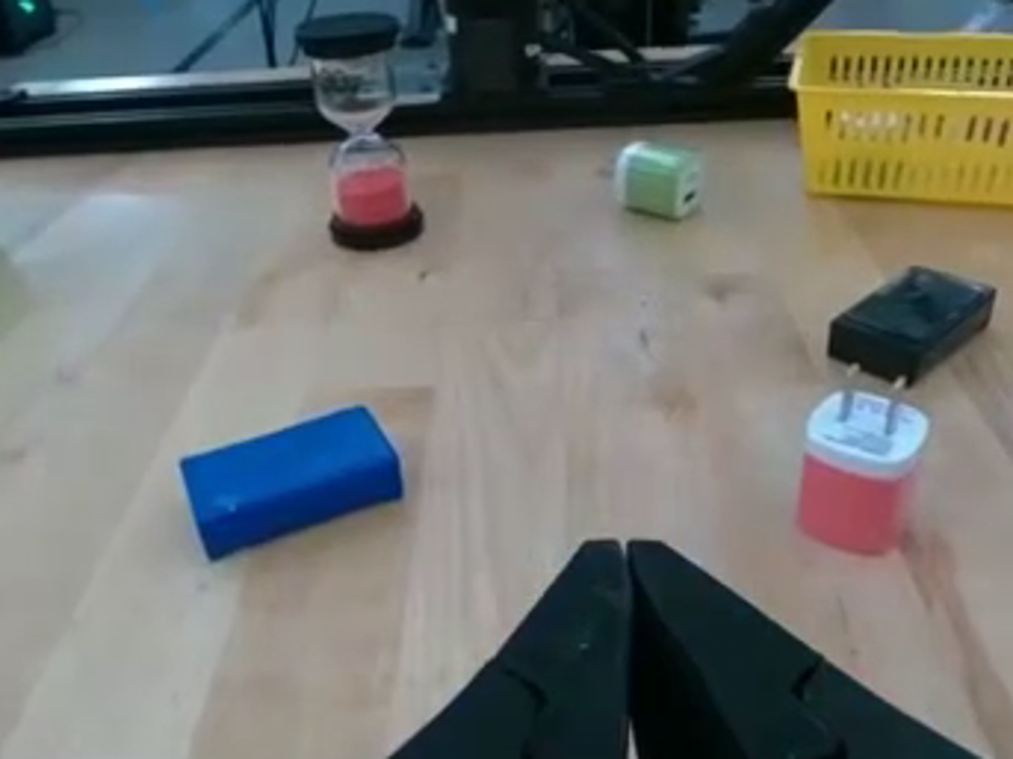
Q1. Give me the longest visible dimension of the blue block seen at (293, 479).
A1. About 6.1 cm, I think.

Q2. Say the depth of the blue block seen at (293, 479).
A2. It's roughly 28.6 cm from the lens.

